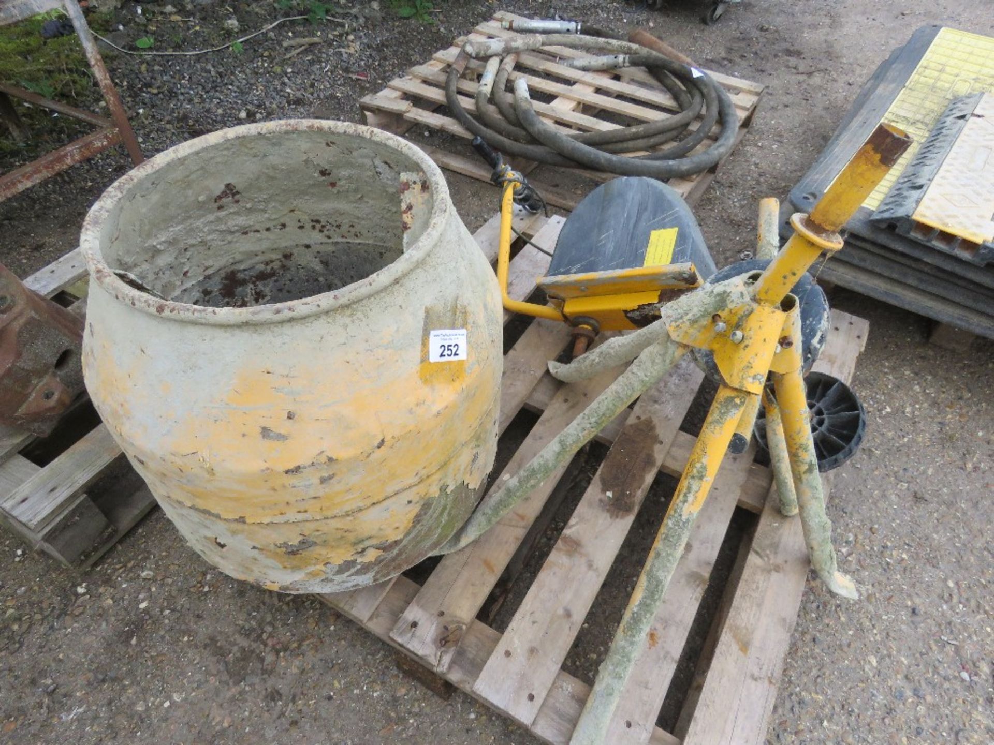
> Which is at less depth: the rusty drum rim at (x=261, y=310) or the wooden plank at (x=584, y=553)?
The rusty drum rim.
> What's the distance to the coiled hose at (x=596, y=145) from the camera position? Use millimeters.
1984 mm.
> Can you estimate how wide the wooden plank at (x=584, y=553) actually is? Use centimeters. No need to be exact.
10 cm.
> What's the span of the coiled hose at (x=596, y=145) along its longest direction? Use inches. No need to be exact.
32 in.
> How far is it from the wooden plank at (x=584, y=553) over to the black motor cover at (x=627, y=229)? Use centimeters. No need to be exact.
62 cm.
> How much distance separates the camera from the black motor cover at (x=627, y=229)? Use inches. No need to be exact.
58 in.
